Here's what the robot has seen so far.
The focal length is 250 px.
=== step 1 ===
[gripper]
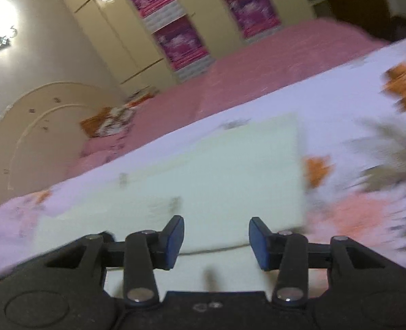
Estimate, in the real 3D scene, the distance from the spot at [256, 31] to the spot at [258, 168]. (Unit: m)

2.23

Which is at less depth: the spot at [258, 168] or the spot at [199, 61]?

spot at [258, 168]

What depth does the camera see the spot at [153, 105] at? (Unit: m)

1.87

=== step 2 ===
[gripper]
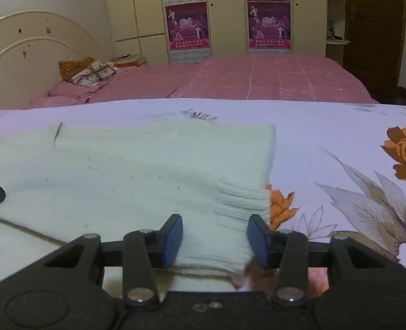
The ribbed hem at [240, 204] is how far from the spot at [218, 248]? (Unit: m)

0.03

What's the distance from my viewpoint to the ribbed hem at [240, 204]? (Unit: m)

0.15

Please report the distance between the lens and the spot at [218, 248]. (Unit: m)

0.12

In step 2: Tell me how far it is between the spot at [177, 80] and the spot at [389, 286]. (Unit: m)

1.48

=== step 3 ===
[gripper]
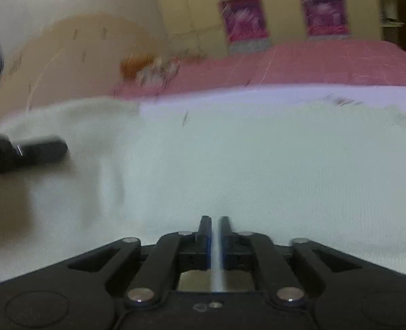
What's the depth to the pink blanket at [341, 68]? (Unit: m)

1.02

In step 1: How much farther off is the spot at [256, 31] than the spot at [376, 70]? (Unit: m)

1.80

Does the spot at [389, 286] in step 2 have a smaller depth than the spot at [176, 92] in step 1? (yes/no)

Yes

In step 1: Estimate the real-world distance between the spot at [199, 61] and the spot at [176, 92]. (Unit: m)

0.70

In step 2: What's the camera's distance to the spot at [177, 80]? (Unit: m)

1.42

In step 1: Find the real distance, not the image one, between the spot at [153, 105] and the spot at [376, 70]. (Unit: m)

1.74

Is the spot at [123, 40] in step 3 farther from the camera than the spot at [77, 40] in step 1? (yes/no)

No

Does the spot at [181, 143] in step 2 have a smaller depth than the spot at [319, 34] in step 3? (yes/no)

Yes

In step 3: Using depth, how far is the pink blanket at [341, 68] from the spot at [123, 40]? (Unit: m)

1.49

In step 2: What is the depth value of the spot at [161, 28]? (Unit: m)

2.11

